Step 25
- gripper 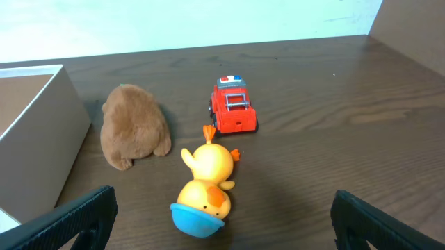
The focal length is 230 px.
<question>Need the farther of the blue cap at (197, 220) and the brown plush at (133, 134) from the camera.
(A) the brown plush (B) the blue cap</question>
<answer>A</answer>
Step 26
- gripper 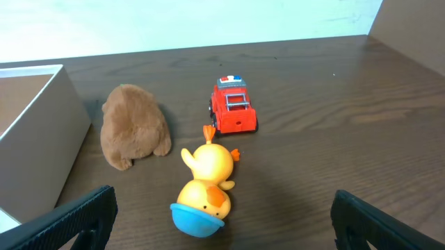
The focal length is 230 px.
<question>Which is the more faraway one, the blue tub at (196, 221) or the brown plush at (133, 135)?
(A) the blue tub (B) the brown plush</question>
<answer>B</answer>
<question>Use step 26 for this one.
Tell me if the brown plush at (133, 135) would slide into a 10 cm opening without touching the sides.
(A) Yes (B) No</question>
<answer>A</answer>
